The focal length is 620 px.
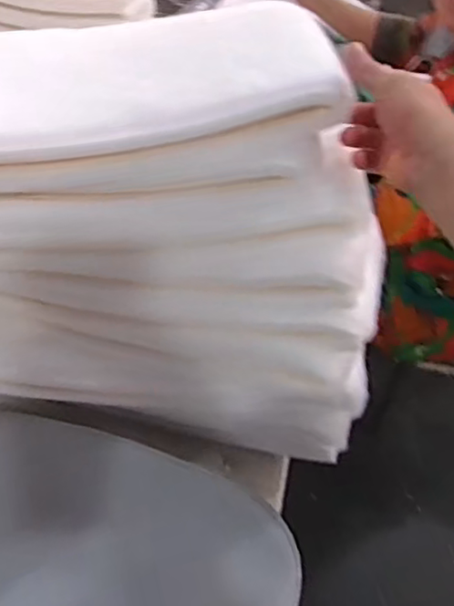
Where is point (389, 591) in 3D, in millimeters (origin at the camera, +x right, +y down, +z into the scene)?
(347, 602, 1431)

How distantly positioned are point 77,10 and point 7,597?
3.602 ft

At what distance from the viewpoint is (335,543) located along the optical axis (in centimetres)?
145.1

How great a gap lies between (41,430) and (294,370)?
0.310 meters

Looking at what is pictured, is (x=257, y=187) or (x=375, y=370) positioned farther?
(x=375, y=370)

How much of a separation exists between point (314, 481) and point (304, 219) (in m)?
1.046

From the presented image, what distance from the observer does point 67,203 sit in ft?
1.825

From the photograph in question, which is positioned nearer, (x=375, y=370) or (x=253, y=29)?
(x=253, y=29)

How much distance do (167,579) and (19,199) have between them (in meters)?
0.416

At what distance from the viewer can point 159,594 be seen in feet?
2.228

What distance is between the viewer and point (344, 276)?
593mm

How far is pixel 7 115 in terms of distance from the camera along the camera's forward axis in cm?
51.8

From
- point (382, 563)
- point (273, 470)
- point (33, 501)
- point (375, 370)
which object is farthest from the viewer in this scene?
point (375, 370)

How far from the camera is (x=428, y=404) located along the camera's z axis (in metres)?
1.605

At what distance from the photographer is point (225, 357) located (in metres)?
0.663

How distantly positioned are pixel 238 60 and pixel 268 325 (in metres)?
0.256

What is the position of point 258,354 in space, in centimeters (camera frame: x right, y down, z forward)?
(3.2, 4.9, 64.9)

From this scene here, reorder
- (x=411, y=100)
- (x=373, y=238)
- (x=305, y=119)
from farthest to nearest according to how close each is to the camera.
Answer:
(x=373, y=238) → (x=305, y=119) → (x=411, y=100)

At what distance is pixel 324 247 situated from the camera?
0.580 metres

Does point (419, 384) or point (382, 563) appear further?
point (419, 384)

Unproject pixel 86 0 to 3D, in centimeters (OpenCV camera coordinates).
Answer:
(-30.1, -64.8, 124.9)

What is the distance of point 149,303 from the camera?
642 millimetres

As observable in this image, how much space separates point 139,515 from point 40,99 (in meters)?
0.452
